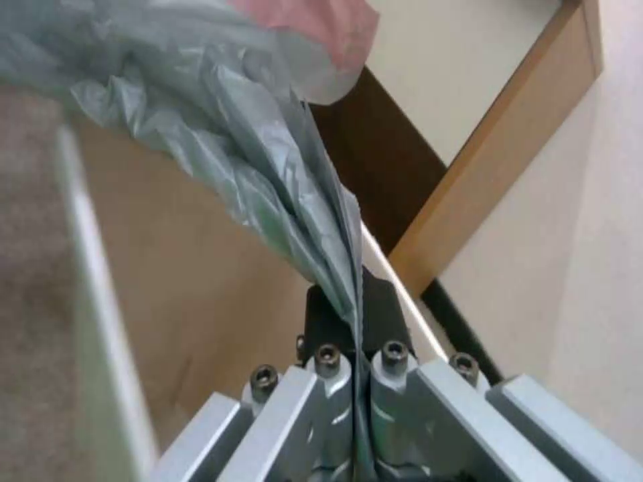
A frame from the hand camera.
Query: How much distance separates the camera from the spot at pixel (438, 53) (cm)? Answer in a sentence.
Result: The distance from the camera to the spot at pixel (438, 53) comes out to 35.1 centimetres.
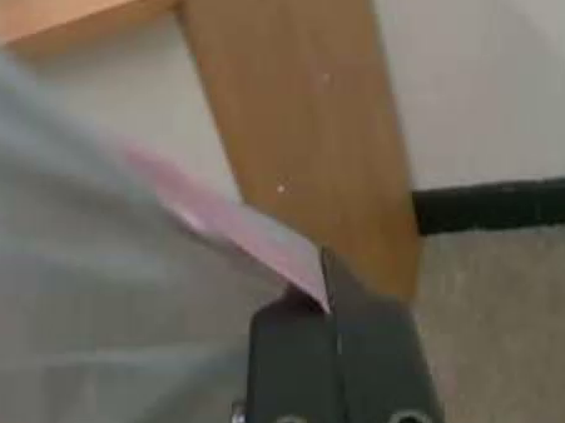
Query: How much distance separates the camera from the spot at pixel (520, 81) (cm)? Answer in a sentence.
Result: The distance from the camera to the spot at pixel (520, 81) comes out to 68.7 centimetres.
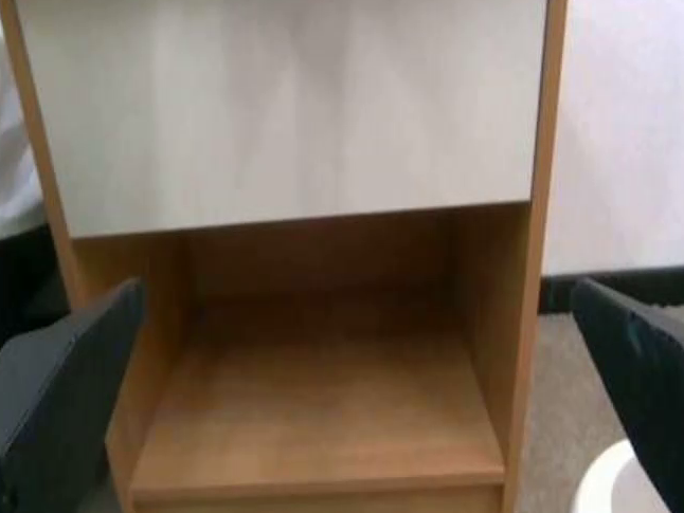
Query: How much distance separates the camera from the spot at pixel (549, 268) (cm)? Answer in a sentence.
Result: The distance from the camera to the spot at pixel (549, 268) comes out to 78.2 centimetres.
